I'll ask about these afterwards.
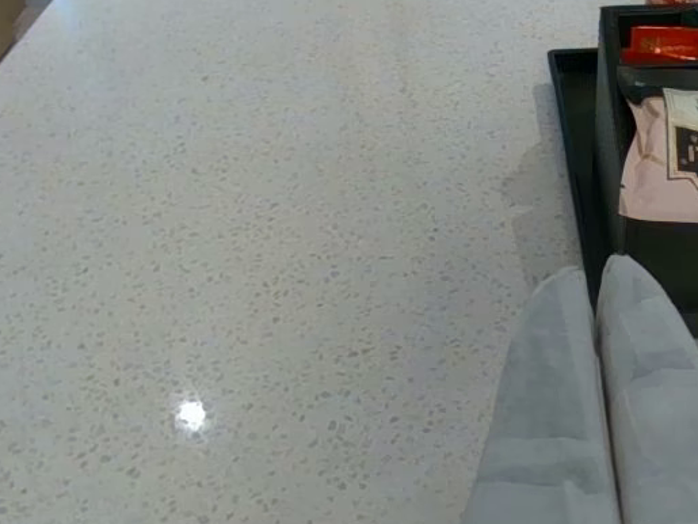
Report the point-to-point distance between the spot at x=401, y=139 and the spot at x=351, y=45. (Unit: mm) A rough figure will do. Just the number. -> 119
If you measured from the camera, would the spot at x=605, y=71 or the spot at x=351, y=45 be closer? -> spot at x=605, y=71
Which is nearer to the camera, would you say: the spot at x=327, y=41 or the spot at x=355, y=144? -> spot at x=355, y=144
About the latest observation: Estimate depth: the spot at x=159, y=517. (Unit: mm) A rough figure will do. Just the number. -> 328
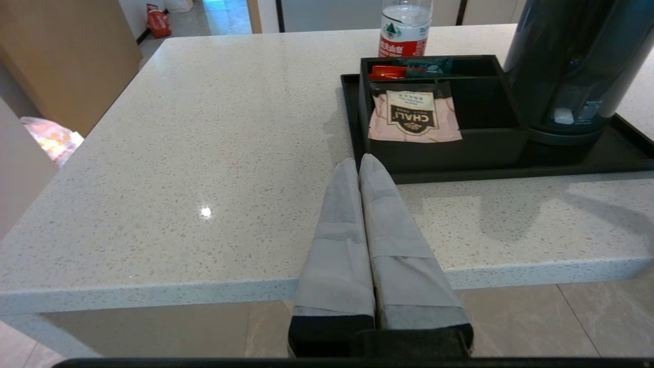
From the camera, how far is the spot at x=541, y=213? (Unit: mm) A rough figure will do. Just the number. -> 340
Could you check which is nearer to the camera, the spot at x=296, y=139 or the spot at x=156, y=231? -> spot at x=156, y=231
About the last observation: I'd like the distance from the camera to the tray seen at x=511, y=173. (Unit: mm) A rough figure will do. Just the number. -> 366
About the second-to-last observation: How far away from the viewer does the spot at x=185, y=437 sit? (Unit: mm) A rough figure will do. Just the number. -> 356
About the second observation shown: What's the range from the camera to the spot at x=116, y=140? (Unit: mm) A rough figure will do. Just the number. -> 435
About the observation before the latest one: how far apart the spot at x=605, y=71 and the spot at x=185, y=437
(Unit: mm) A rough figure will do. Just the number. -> 226
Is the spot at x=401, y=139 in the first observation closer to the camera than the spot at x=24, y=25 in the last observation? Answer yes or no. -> Yes.
